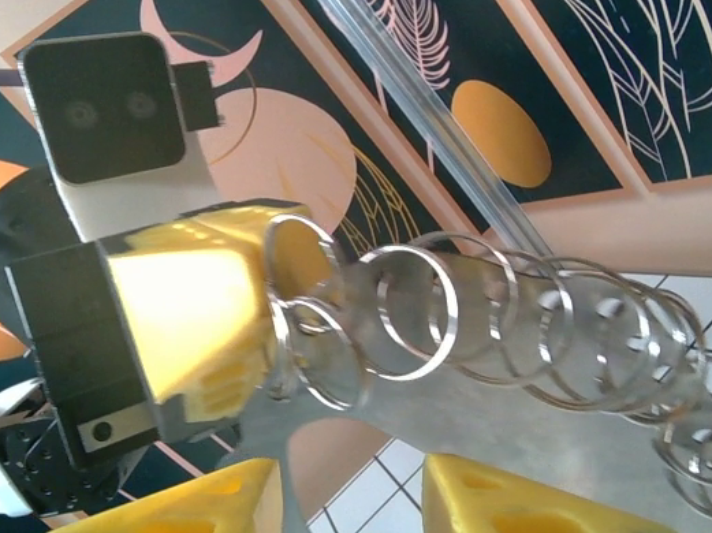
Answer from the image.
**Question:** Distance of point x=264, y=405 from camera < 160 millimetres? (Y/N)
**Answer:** Y

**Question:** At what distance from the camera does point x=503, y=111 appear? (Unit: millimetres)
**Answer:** 714 millimetres

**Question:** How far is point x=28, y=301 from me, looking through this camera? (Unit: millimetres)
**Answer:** 152 millimetres

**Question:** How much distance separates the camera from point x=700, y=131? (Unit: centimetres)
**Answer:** 51.3 centimetres

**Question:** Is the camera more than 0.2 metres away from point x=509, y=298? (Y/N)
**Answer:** N

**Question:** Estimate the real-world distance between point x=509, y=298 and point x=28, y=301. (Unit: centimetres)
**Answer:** 13.5 centimetres

